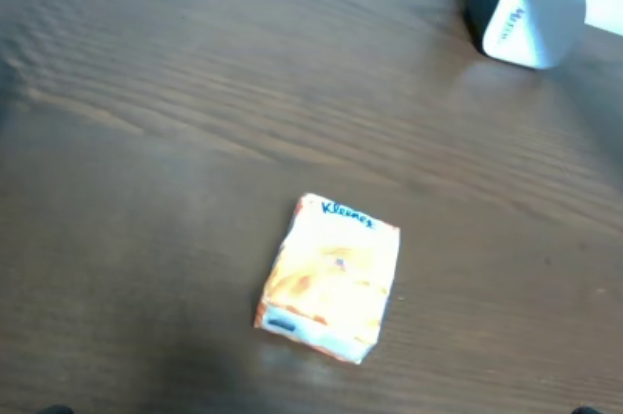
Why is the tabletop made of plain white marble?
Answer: It is not; it has a dark brown wood-grain surface.
What does the orange tissue pack located at (331, 277) measure across, in cm? Roughly is fine.
Answer: 5
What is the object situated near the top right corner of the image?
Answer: It is a rounded, light grey or silver object with a dark side and dark lettering, only partly in view.
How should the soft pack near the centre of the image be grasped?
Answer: It should be gripped gently across its narrower width, so that the soft pack is not crushed.
